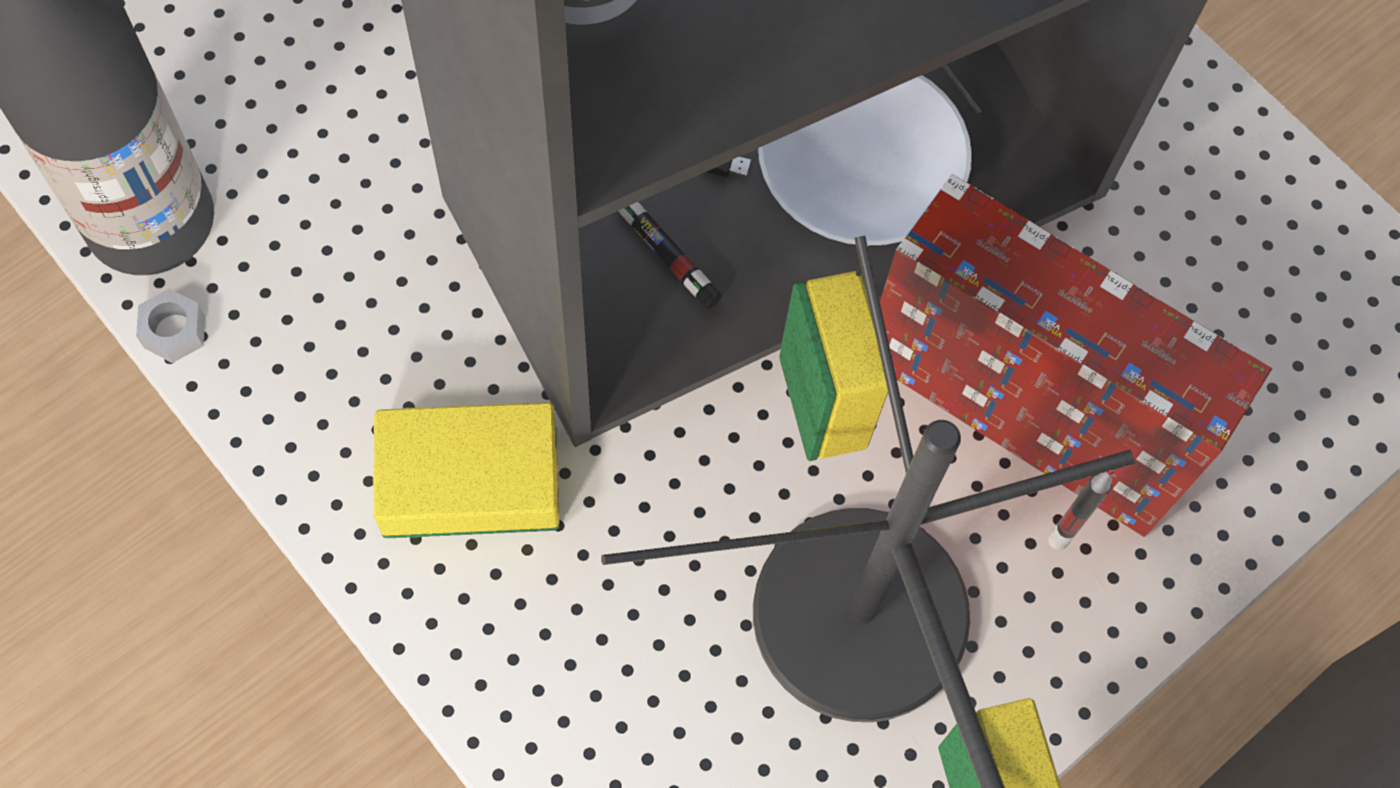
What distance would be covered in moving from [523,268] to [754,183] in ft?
0.828

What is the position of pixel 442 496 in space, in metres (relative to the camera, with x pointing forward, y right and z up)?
(1.097, -0.158, -0.063)

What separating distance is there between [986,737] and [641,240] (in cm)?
44.8

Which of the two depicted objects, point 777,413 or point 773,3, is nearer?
point 773,3

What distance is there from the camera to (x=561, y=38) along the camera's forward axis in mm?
721

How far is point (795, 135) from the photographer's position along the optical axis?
1222 mm

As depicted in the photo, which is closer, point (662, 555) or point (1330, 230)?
point (662, 555)

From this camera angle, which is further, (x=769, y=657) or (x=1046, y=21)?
(x=1046, y=21)

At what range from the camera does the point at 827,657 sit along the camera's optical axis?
1.096 m

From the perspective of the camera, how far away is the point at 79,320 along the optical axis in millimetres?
1846

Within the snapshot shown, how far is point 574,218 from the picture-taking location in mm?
867

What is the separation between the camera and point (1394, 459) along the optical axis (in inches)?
46.15

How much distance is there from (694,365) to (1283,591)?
0.878 m

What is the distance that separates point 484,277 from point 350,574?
220 mm

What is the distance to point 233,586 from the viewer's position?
5.734 feet

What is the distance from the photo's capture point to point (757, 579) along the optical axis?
1.127 m

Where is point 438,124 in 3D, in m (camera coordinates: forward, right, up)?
(1.082, -0.158, 0.163)
